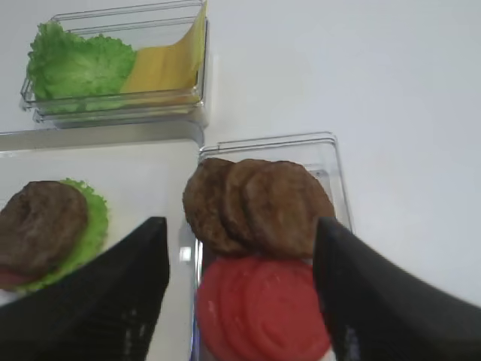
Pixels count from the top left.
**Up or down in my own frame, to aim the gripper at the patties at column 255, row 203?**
down

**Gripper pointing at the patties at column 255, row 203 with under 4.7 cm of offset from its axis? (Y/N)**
N

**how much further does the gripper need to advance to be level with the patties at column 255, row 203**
17.3 cm

